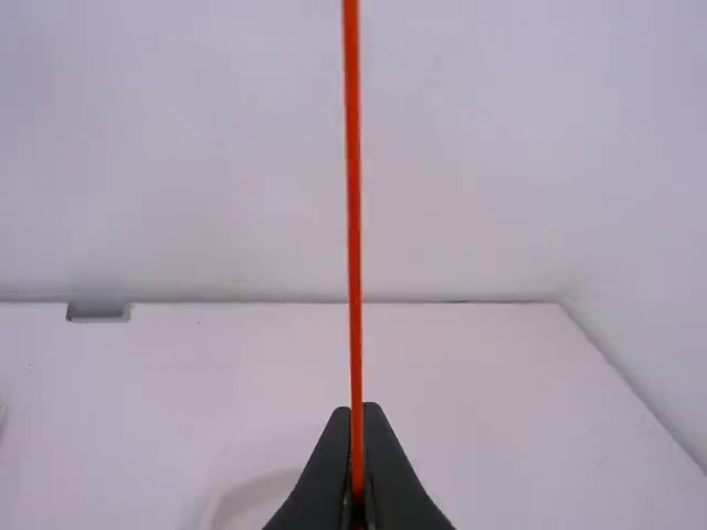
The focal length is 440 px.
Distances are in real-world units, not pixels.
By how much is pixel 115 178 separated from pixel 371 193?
0.295 metres

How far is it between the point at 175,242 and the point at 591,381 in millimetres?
677

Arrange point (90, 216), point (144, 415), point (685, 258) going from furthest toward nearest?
point (685, 258) > point (90, 216) > point (144, 415)

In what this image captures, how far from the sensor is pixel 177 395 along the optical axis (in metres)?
0.463

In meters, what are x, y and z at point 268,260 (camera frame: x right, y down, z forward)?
(-0.115, -0.014, 0.581)

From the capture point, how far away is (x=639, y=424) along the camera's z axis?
66.9 cm

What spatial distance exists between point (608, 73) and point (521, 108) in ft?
0.418

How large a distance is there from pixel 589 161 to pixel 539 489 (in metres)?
0.472

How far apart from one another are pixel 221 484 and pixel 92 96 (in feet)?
1.245

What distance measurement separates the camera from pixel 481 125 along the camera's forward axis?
548mm

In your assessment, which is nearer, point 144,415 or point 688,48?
point 144,415

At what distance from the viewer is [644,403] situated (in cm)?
71.5

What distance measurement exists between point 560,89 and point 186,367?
57.4cm

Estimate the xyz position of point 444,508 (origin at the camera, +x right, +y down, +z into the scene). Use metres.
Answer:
(0.097, 0.257, 0.463)

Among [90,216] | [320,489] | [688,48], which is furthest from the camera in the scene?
[688,48]

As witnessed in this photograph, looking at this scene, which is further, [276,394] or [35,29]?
[276,394]

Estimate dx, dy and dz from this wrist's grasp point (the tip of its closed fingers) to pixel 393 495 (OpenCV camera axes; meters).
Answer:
(0.005, -0.004, -0.036)

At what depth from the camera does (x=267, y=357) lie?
1.775 ft

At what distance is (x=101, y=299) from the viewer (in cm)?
53.4

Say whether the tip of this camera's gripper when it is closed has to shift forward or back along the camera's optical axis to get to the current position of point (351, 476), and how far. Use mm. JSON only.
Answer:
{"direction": "back", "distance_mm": 27}

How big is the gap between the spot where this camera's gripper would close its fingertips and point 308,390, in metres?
0.447

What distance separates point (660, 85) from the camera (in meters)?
0.603

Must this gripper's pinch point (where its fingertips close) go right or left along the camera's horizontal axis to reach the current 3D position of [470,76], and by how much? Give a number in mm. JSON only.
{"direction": "right", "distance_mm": 132}

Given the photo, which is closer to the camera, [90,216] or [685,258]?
[90,216]

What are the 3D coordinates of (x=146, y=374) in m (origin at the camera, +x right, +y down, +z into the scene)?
(-0.227, 0.114, 0.469)

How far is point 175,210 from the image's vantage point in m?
0.491

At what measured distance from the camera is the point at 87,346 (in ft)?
1.554
